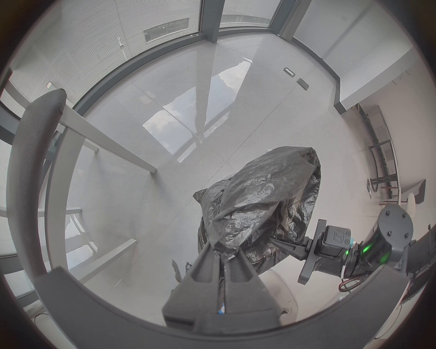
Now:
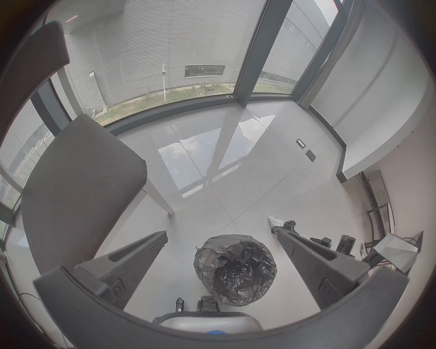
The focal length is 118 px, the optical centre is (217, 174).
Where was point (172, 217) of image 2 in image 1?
[156, 176]
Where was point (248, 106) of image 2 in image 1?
[219, 42]
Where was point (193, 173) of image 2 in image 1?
[169, 120]
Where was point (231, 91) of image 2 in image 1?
[196, 30]
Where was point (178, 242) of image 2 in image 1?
[170, 200]
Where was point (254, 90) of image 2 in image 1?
[222, 25]
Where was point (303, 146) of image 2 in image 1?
[293, 75]
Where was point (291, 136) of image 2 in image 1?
[277, 66]
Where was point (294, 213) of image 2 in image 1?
[296, 144]
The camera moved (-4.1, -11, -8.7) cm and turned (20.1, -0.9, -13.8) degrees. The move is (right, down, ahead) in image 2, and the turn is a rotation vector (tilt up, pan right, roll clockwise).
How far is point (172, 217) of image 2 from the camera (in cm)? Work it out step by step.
Match in image 1: (156, 176)
Lens distortion: too large to triangulate
Depth by eye: about 54.3 cm
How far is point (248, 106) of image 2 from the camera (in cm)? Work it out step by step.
Match in image 1: (219, 42)
Lens distortion: too large to triangulate
Depth by eye: about 115.3 cm
